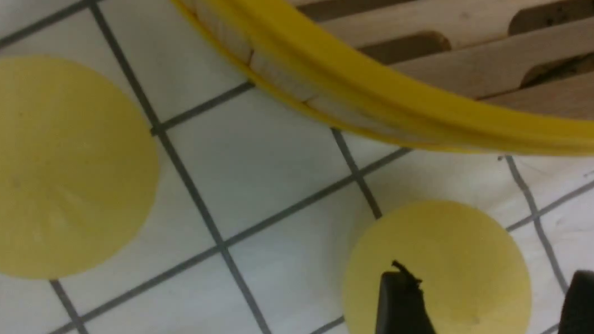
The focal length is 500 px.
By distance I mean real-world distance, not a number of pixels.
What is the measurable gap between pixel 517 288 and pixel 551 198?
0.035 m

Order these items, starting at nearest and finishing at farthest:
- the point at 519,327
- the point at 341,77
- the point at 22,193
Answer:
1. the point at 341,77
2. the point at 22,193
3. the point at 519,327

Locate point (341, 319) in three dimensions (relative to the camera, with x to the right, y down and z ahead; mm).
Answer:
(15, 50, 164)

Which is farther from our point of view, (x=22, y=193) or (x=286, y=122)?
(x=286, y=122)

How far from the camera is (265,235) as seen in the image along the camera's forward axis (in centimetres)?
15.9

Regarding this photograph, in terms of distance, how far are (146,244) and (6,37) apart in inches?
2.83

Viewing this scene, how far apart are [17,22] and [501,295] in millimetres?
162

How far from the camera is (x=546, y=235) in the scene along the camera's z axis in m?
0.166

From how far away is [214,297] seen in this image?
157mm

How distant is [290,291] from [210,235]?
31 millimetres

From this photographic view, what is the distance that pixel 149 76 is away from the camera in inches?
5.99

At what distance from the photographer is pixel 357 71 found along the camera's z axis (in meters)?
0.097

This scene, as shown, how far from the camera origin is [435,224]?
0.500 ft

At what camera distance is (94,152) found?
134 millimetres

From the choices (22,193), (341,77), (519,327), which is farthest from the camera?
(519,327)

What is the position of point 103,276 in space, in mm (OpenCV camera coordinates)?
(-59, 34, 154)

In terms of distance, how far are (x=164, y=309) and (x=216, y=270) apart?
20 millimetres

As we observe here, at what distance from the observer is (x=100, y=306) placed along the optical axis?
0.505ft

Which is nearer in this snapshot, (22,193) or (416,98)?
(416,98)

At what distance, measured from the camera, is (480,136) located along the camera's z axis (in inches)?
3.87

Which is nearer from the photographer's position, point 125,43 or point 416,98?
point 416,98

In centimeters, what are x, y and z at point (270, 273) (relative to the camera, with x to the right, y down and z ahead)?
(-0.8, 3.4, 15.9)

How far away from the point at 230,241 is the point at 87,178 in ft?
0.152
